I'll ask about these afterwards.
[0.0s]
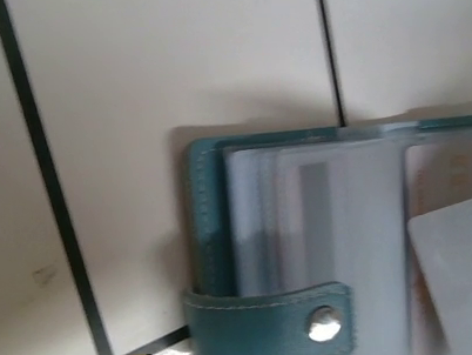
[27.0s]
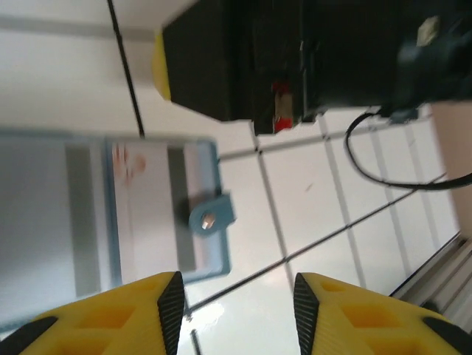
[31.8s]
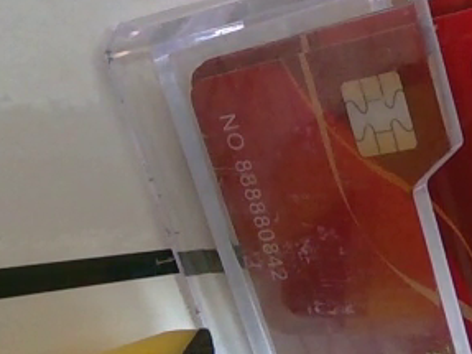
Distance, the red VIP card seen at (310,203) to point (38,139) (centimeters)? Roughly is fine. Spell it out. Four centimetres.
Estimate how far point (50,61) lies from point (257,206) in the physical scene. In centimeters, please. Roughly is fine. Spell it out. Four centimetres.
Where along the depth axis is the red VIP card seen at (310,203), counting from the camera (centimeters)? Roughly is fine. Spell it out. Nine centimetres.
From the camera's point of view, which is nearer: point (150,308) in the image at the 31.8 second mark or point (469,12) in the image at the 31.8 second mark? Point (469,12) in the image at the 31.8 second mark.
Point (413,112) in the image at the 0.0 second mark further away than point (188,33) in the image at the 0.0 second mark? Yes.
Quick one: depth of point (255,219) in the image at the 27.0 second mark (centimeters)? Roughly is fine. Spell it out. Twenty-five centimetres.
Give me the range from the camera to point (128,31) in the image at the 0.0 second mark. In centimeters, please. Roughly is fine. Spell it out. Twelve centimetres.
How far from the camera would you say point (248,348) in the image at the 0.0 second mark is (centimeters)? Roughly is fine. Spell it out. Twelve centimetres.
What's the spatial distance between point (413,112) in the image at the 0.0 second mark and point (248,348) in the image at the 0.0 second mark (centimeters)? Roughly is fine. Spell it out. Twelve centimetres.
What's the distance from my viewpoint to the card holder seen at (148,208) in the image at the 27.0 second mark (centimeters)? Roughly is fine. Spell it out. Nineteen centimetres.
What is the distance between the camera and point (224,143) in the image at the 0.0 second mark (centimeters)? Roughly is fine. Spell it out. Thirteen centimetres.
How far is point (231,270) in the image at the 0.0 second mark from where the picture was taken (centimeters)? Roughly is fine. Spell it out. Thirteen centimetres.
